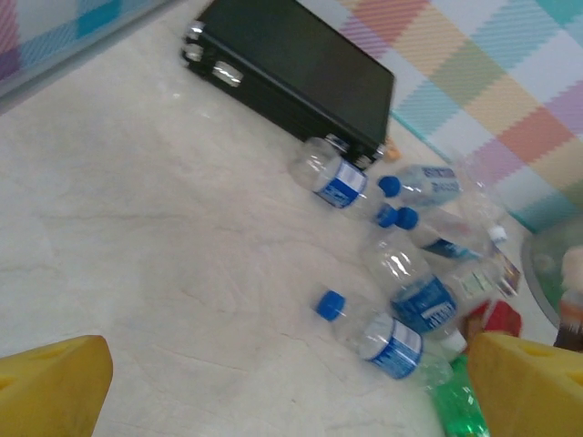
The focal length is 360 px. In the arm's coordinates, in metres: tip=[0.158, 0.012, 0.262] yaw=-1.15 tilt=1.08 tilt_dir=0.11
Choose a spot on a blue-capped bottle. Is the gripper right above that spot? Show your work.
Blue-capped bottle: at (377, 337)
Where the gripper would land: (129, 408)
Gap right in the picture ≈ 0.218 m
Gap up in the picture ≈ 0.069 m
Picture right, in the arm's axes = (cos(yaw), sin(yaw)) = (cos(-1.15), sin(-1.15)) = (0.408, -0.913)
Picture up, in the arm's axes = (-sin(yaw), cos(yaw)) = (0.913, 0.408)
Move = gap right * picture right + gap up * picture up = 0.218 * (0.408, -0.913) + 0.069 * (0.913, 0.408) = (0.152, -0.171) m
New position = tip + move = (0.158, 0.012) + (0.152, -0.171) = (0.310, -0.159) m
Length of the move = sqrt(0.152^2 + (-0.171)^2) = 0.229 m
Lined up (within 0.02 m)? 0.229 >= 0.02, so no
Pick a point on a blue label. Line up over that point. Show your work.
Blue label: at (430, 309)
Where the gripper would land: (129, 408)
Gap right in the picture ≈ 0.295 m
Gap up in the picture ≈ 0.107 m
Picture right, in the arm's axes = (cos(yaw), sin(yaw)) = (cos(-1.15), sin(-1.15)) = (0.408, -0.913)
Picture up, in the arm's axes = (-sin(yaw), cos(yaw)) = (0.913, 0.408)
Move = gap right * picture right + gap up * picture up = 0.295 * (0.408, -0.913) + 0.107 * (0.913, 0.408) = (0.218, -0.226) m
New position = tip + move = (0.158, 0.012) + (0.218, -0.226) = (0.376, -0.214) m
Length of the move = sqrt(0.218^2 + (-0.226)^2) = 0.314 m
Already lined up (within 0.02 m)? 0.314 >= 0.02, so no
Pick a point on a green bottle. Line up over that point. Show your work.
Green bottle: at (454, 398)
Where the gripper would land: (129, 408)
Gap right in the picture ≈ 0.328 m
Gap up in the picture ≈ 0.016 m
Picture right, in the arm's axes = (cos(yaw), sin(yaw)) = (cos(-1.15), sin(-1.15)) = (0.408, -0.913)
Picture up, in the arm's axes = (-sin(yaw), cos(yaw)) = (0.913, 0.408)
Move = gap right * picture right + gap up * picture up = 0.328 * (0.408, -0.913) + 0.016 * (0.913, 0.408) = (0.148, -0.293) m
New position = tip + move = (0.158, 0.012) + (0.148, -0.293) = (0.306, -0.281) m
Length of the move = sqrt(0.148^2 + (-0.293)^2) = 0.328 m
Already lined up (within 0.02 m)? 0.328 >= 0.02, so no
